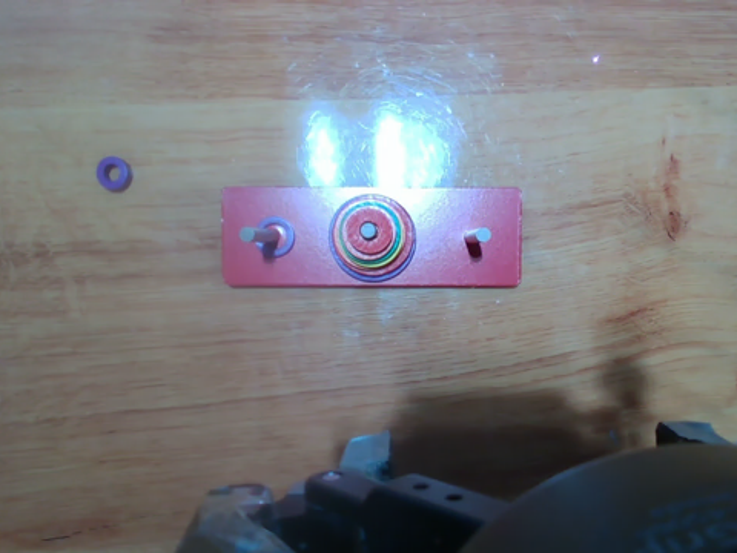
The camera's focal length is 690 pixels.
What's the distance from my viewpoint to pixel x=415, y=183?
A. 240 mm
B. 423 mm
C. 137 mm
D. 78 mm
B
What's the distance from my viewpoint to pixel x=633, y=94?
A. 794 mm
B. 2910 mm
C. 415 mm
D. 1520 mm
C
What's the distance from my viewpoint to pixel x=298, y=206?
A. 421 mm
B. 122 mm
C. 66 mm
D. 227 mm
A
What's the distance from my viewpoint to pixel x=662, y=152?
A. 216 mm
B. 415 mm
B
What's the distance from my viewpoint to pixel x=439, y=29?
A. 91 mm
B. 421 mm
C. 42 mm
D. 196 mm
B
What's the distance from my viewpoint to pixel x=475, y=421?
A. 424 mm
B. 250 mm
A
